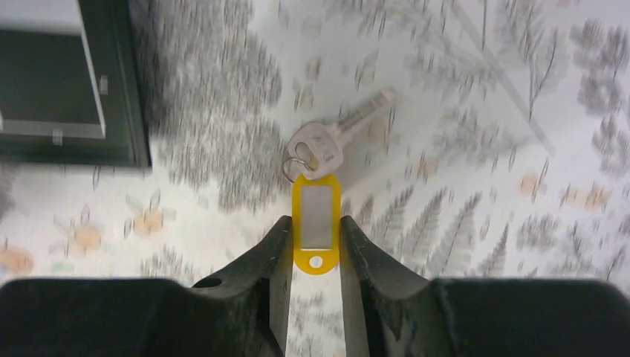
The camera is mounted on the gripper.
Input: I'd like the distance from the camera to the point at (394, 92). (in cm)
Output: 14.2 cm
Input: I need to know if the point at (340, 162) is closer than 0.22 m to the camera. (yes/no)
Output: yes
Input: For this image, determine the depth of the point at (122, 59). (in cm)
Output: 11.2 cm
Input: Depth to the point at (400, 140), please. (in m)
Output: 0.153 m
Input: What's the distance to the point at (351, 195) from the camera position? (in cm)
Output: 16.4 cm
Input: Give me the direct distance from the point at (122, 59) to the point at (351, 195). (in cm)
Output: 11.2 cm
